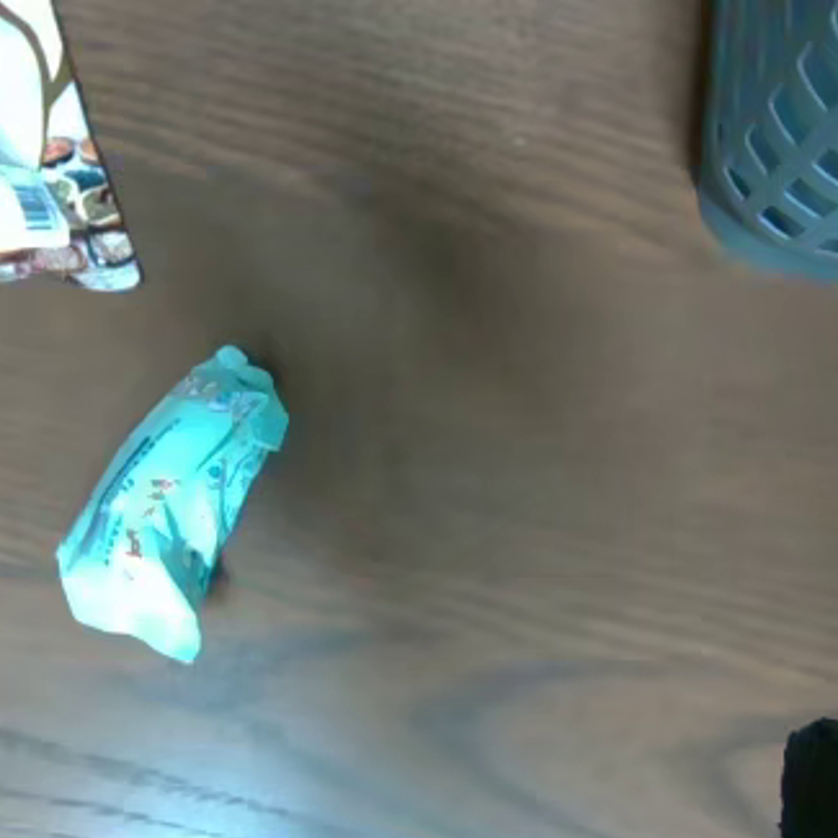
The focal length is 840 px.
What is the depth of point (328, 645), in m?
0.340
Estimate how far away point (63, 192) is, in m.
0.355
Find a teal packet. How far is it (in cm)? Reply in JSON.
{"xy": [150, 532], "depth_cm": 29.1}
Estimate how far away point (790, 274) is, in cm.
38.8
